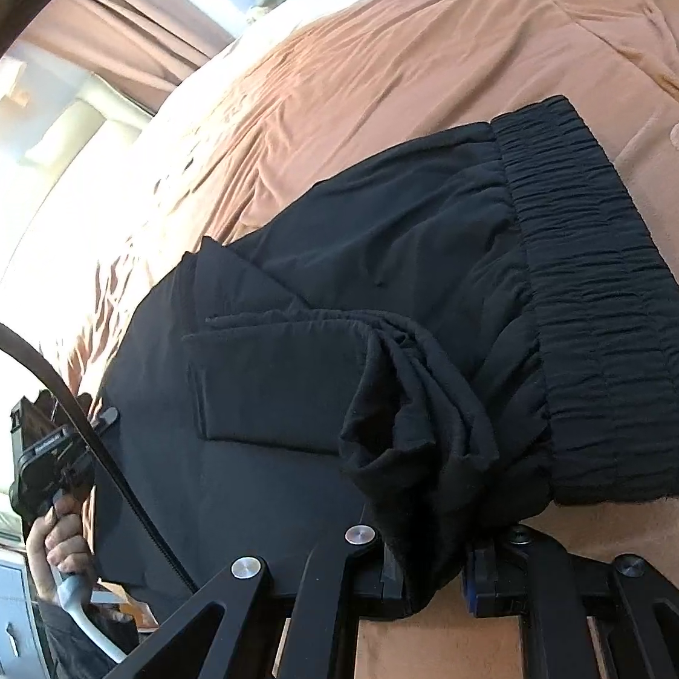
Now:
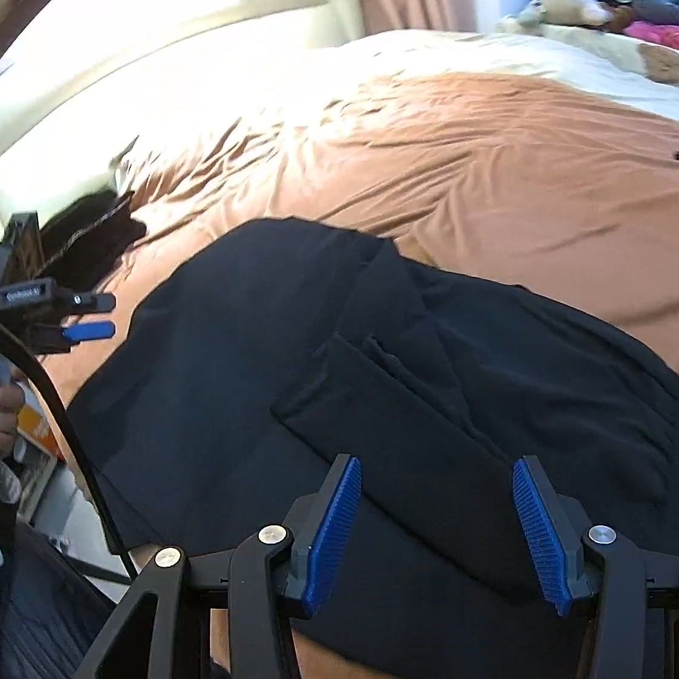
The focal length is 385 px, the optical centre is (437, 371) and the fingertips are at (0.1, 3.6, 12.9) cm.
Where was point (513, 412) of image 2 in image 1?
[352, 281]
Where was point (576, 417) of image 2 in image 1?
[406, 232]
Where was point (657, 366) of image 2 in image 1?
[463, 132]
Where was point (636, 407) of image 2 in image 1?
[458, 179]
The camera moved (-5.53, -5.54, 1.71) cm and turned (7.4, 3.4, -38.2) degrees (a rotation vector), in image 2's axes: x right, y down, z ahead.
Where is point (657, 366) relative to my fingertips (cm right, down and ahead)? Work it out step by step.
Match in image 1: (463, 132)
Lens distortion: too large to triangulate
Estimated depth: about 22.5 cm
Right of the camera: about 14.6 cm
Down from the camera: about -0.3 cm
Offset = (right, down, depth) - fingertips = (14.6, -0.3, 22.5) - (0.1, 3.6, 12.9) = (14.5, -3.9, 9.6) cm
Between the fingers? no
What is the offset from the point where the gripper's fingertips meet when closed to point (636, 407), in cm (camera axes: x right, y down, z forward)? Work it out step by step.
Match in image 1: (458, 179)
Lens distortion: too large to triangulate
Estimated depth: about 21.3 cm
Right of the camera: about 12.2 cm
Down from the camera: about 2.2 cm
Offset = (right, down, depth) - fingertips = (12.2, 2.2, 21.3) - (0.1, 3.6, 12.9) = (12.1, -1.4, 8.4) cm
Between the fingers? no
